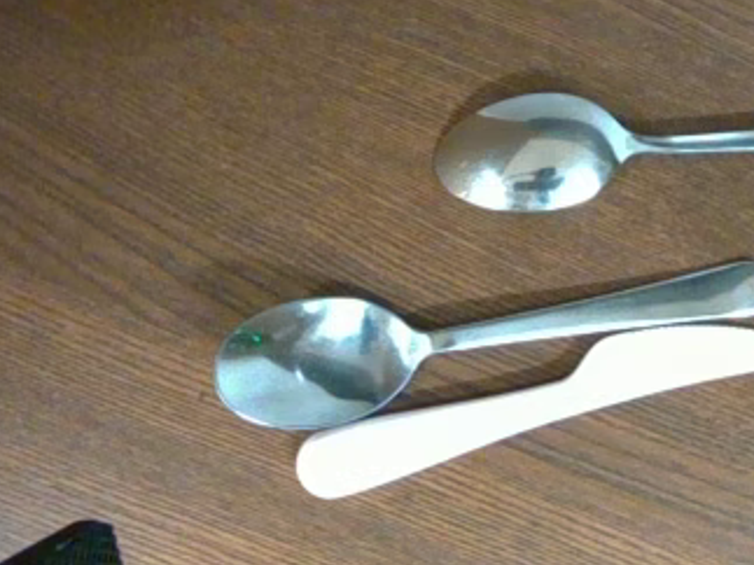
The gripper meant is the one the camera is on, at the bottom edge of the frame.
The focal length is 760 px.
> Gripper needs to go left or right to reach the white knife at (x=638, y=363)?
Right.
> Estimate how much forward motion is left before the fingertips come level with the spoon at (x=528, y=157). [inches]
7.4 in.
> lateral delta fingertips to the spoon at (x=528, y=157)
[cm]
Right: 1.4 cm.
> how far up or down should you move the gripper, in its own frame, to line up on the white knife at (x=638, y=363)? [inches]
Down: 2.6 in.
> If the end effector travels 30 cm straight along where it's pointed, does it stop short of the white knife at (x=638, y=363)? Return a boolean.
False
